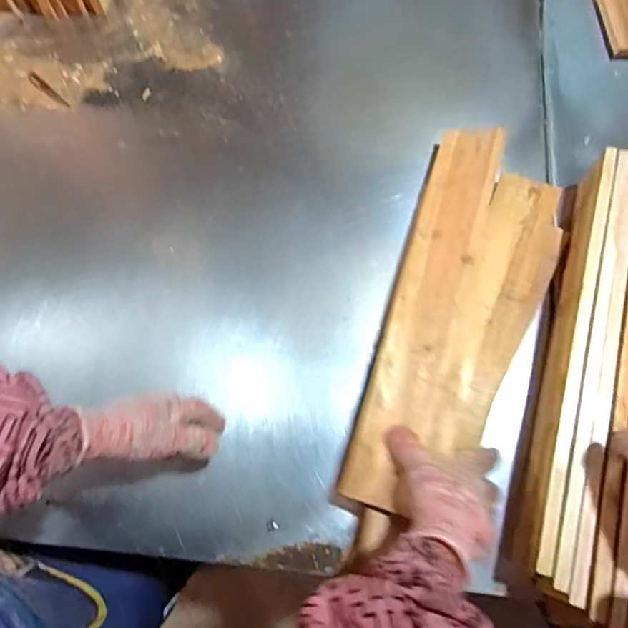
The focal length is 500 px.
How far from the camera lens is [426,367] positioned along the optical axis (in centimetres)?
56.3

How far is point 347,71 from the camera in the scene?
75.4 centimetres

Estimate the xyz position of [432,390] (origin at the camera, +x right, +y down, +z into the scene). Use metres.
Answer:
(0.131, 0.084, 0.555)

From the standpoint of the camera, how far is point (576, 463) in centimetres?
50.8

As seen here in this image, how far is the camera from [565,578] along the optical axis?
47.3 centimetres

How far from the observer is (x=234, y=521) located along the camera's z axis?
55.8 cm

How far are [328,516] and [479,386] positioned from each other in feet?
0.736

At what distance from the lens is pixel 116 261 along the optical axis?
0.682m

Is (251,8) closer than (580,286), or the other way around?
(580,286)

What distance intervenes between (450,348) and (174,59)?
58.0 centimetres

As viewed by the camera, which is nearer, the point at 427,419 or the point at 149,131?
the point at 427,419

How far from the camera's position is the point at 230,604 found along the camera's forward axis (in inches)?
47.13

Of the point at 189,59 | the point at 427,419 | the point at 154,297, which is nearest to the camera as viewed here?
the point at 427,419

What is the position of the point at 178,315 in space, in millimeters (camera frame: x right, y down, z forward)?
(-177, 1, 656)

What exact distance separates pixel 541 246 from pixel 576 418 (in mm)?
226

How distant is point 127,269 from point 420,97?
0.489 metres

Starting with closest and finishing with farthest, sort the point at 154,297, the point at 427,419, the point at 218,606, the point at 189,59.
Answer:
the point at 427,419, the point at 154,297, the point at 189,59, the point at 218,606

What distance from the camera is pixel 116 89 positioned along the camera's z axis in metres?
0.733

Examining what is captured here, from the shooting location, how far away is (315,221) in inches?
26.61

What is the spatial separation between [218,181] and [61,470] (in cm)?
42.2

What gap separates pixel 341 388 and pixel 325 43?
530 mm

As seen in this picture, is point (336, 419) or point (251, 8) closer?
point (336, 419)

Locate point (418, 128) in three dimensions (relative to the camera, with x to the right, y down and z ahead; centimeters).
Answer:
(15.1, -26.7, 72.3)
